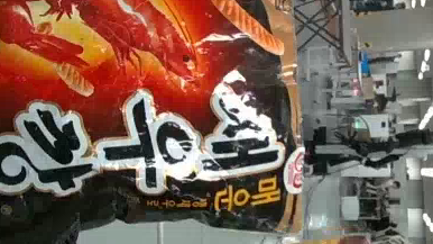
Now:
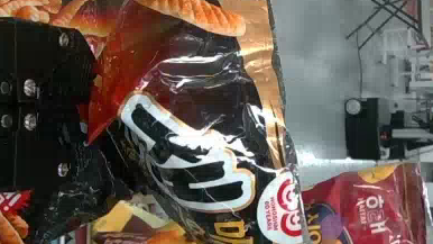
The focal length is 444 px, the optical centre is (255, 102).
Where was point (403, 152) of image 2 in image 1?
[325, 168]
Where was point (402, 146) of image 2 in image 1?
[324, 163]
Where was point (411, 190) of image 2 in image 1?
out of view
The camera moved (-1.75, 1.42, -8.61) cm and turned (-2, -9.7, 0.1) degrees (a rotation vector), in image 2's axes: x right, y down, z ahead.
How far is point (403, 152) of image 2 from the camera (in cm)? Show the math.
In image 1: (325, 168)
Lens distortion: small
With the camera's turn undone = (325, 168) rotated by (2, 9.7, -0.1) degrees = (405, 154)
Disparity in x = 405 − 403 = 2 px, too small to triangulate
Depth ≈ 512.1 cm
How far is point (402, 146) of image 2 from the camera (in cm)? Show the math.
In image 1: (324, 163)
Lens distortion: small
With the camera's turn undone = (324, 163) rotated by (2, 9.7, -0.1) degrees = (403, 149)
Disparity in y = 149 − 146 = 3 px, too small to triangulate
Depth ≈ 507.7 cm
